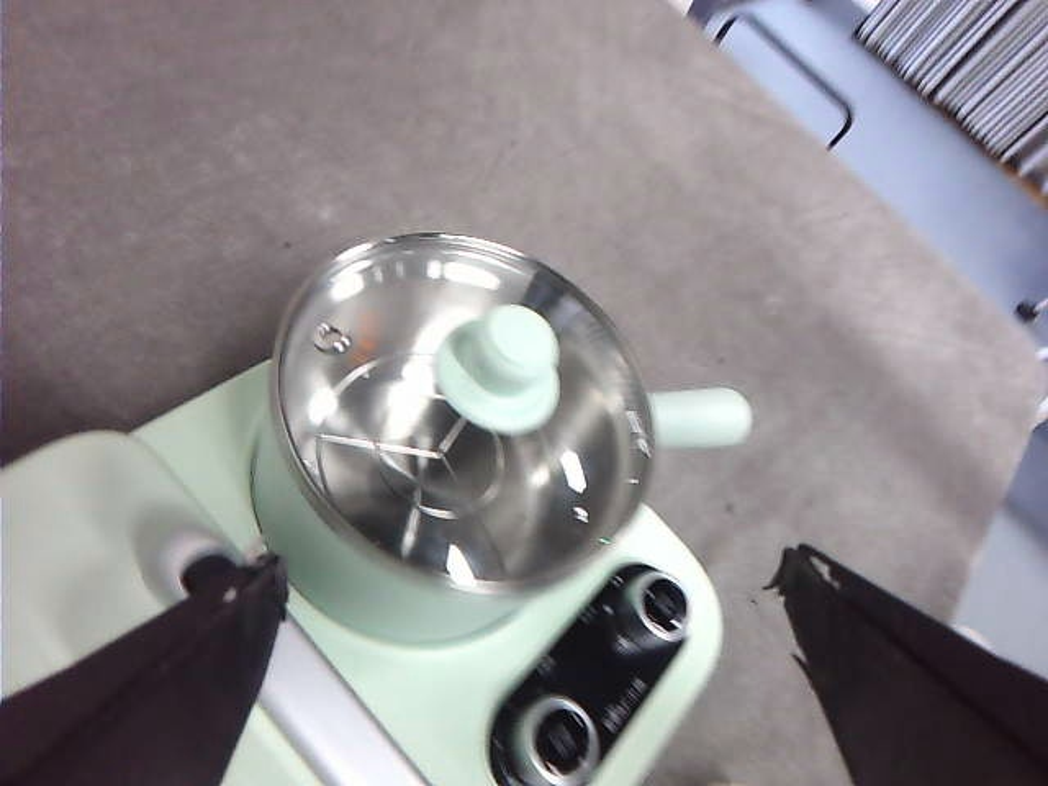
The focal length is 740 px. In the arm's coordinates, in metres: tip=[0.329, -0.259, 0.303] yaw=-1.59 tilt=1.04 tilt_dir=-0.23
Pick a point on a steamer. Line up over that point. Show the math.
Steamer: at (329, 559)
Spot straight below the gripper: (382, 754)
Gap right in the image: about -0.026 m
Gap up in the image: about 0.065 m
Image right, in the arm's axes = (cos(yaw), sin(yaw)) = (cos(-1.59), sin(-1.59)) = (-0.019, -1.000)
Image up, in the arm's axes = (-sin(yaw), cos(yaw)) = (1.000, -0.019)
Move = gap right * image right + gap up * image up = -0.026 * (-0.019, -1.000) + 0.065 * (1.000, -0.019) = (0.065, 0.025) m
Goal = tip + move = (0.329, -0.259) + (0.065, 0.025) = (0.394, -0.234) m
Distance to move = sqrt(0.065^2 + 0.025^2) = 0.070 m
Lined up to begin with (within 0.02 m)? 0.070 >= 0.02, so no
